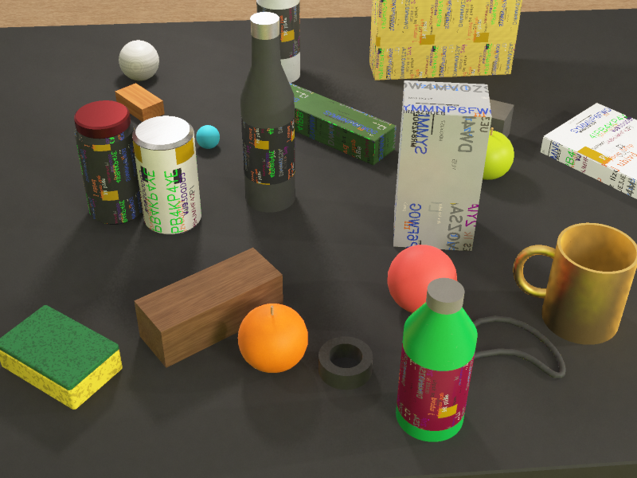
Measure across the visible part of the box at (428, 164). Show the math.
Physical span ≈ 8.8 cm
Edges: (398, 162), (483, 168)
Span in the image = √((483 − 398)² + (168 − 162)²) = 85 px
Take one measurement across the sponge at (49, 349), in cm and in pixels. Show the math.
Physical span ≈ 10.5 cm
Edges: (14, 327), (105, 383)
Span in the image = √((105 − 14)² + (383 − 327)²) = 107 px
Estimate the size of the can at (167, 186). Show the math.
Physical span ≈ 13.3 cm
Edges: (161, 116), (172, 234)
Span in the image = √((172 − 161)² + (234 − 116)²) = 119 px
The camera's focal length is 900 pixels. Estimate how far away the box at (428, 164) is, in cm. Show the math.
Distance from the camera = focal length × physical span / span in the image = 900 × 8.8 / 85 = 93.2 cm
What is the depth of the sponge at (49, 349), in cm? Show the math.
Distance from the camera = focal length × physical span / span in the image = 900 × 10.5 / 107 = 88.3 cm
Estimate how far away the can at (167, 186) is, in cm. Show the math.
Distance from the camera = focal length × physical span / span in the image = 900 × 13.3 / 119 = 100.6 cm
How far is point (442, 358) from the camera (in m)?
0.733
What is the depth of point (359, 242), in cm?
101.8
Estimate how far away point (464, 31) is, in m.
1.275
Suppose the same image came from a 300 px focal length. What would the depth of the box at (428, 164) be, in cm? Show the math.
Distance from the camera = focal length × physical span / span in the image = 300 × 8.8 / 85 = 31.1 cm
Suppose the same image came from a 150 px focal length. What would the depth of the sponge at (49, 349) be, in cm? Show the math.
Distance from the camera = focal length × physical span / span in the image = 150 × 10.5 / 107 = 14.7 cm
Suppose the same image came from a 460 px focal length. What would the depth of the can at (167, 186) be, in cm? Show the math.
Distance from the camera = focal length × physical span / span in the image = 460 × 13.3 / 119 = 51.4 cm
